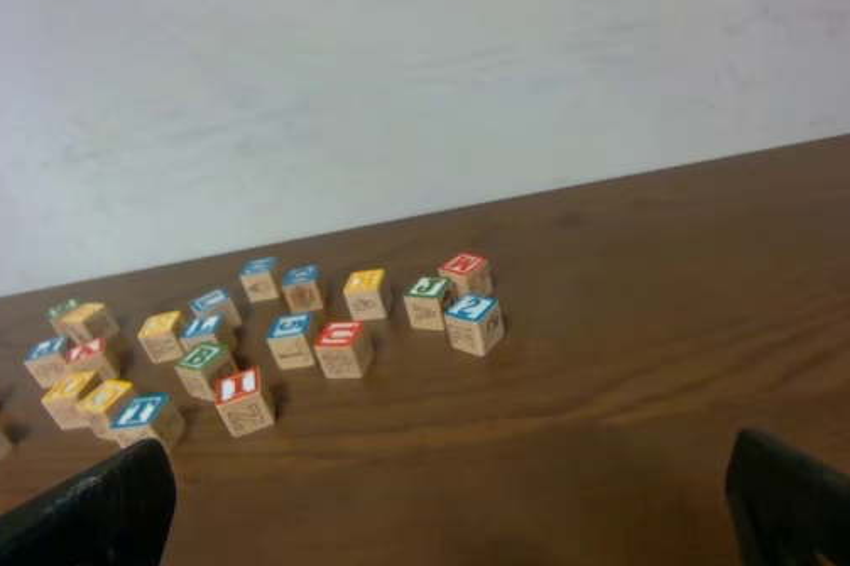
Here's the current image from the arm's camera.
**Tell me the distance between the camera and the red-faced cube at (345, 348). Answer in a sentence.**
In this image, the depth of the red-faced cube at (345, 348) is roughly 14.9 inches.

**Quick one: is the red-faced cube at (345, 348) under 3.2 inches wide? Return a boolean.**
True

